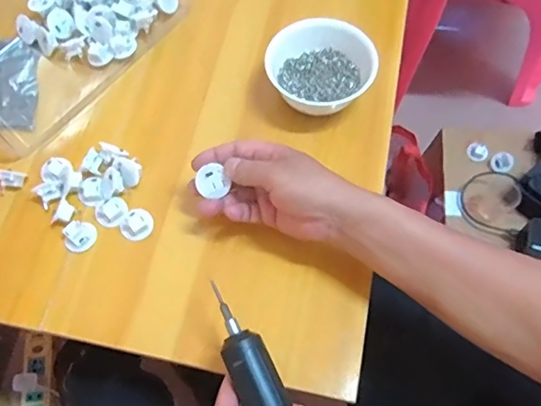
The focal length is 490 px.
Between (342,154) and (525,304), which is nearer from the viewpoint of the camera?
(525,304)

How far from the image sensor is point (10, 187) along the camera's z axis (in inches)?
19.94

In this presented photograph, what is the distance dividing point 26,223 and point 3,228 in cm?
2.6

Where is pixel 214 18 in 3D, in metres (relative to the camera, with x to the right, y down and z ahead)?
(-0.070, -0.227, 0.619)

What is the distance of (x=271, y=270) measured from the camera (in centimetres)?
47.1

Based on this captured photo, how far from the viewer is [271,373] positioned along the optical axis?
37.7 centimetres

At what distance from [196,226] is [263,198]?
0.08 metres

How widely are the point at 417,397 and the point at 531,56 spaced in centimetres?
86.4

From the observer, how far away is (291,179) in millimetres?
412

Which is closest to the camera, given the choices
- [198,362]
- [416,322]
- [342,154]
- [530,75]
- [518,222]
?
[198,362]

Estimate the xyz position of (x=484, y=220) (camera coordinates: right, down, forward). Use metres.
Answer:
(0.334, 0.029, 0.786)

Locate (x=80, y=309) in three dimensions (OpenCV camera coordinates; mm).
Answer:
(-180, 101, 451)

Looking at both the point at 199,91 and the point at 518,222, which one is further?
the point at 518,222

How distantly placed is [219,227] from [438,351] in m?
0.24

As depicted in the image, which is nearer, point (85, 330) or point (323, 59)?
point (85, 330)

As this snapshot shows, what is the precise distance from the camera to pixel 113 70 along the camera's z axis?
0.59m

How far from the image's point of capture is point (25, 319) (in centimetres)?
44.7

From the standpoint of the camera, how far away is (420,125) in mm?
1196

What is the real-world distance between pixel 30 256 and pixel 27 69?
9.82 inches

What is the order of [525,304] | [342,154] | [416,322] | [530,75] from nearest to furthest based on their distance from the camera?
[525,304], [416,322], [342,154], [530,75]

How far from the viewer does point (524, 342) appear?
368 mm

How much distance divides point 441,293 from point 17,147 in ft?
1.47

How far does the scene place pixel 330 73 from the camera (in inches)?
22.17
